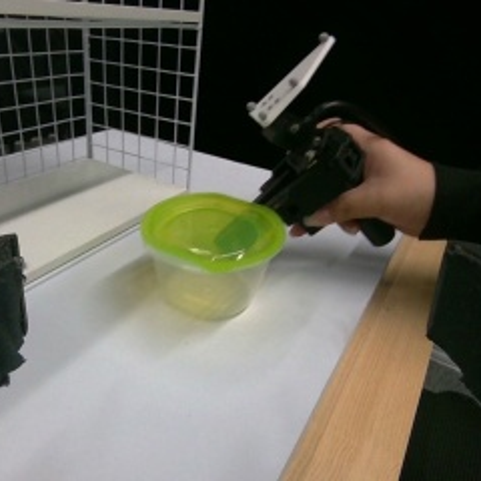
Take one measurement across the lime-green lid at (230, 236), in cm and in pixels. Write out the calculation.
Real size ≈ 10.2 cm
Opposite edges: (147, 212), (277, 251)
Size in the image = √((277 − 147)² + (251 − 212)²) = 136 px
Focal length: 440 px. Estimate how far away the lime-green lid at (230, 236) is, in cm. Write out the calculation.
Depth = focal length × real size / size in the image = 440 × 10.2 / 136 = 33.0 cm
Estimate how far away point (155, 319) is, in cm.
32.0
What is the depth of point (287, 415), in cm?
25.3
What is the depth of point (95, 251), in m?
0.39
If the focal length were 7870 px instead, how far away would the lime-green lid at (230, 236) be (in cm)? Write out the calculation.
Depth = focal length × real size / size in the image = 7870 × 10.2 / 136 = 590.2 cm
